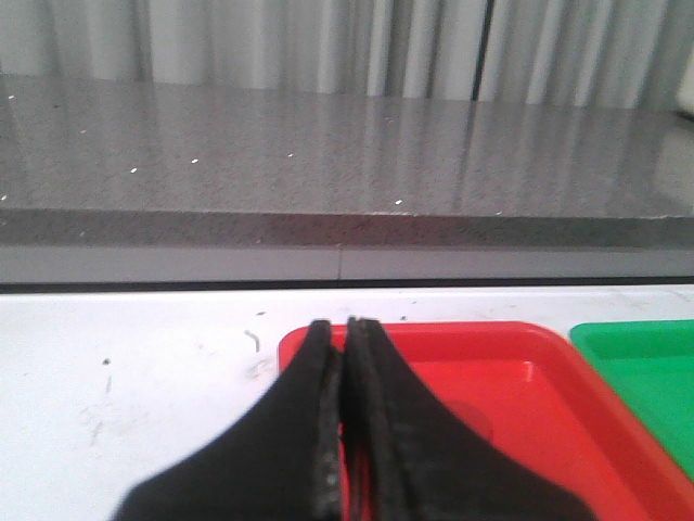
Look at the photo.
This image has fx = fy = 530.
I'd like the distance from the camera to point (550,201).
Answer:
646 mm.
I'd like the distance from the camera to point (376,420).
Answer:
80 mm.
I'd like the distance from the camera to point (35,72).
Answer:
1052 mm.
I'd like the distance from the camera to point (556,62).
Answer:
1246 mm.
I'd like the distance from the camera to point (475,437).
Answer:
75 mm.
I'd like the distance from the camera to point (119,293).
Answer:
559 mm.
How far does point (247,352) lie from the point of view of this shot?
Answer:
490 mm.
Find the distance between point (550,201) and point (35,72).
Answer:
990 mm.
